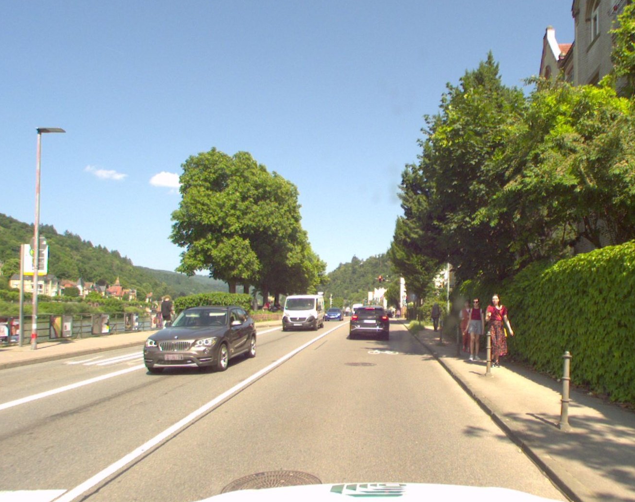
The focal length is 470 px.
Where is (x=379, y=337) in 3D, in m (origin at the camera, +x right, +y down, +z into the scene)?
(2.99, 4.02, 21.43)

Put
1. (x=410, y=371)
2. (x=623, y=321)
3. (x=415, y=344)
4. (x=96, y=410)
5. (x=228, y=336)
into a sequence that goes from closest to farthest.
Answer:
(x=623, y=321)
(x=96, y=410)
(x=410, y=371)
(x=228, y=336)
(x=415, y=344)

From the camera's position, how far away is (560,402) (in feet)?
20.4

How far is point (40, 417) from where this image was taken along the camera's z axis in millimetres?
6595

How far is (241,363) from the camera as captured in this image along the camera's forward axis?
11.9 meters

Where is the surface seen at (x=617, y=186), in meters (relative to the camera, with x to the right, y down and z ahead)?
(5.68, -1.20, 8.52)

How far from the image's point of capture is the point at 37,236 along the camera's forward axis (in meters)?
16.3

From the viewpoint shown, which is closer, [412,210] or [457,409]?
[457,409]

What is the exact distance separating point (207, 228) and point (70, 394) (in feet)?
126

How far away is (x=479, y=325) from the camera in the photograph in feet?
39.2

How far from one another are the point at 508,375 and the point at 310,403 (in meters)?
4.20

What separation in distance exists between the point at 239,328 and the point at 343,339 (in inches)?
316

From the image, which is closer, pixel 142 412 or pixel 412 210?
pixel 142 412

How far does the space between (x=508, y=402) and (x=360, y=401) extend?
7.21 feet

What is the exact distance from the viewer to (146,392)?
8194 mm

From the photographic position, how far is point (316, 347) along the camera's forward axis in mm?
15829

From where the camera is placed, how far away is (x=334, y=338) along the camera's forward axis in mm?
20050

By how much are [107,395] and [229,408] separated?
276cm

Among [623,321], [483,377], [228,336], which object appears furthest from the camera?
[228,336]

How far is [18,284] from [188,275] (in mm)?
31059

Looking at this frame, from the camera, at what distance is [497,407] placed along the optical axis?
6053 mm

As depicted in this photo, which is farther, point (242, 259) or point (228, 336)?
point (242, 259)

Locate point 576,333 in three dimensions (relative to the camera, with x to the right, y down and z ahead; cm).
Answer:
(468, 146, 790)
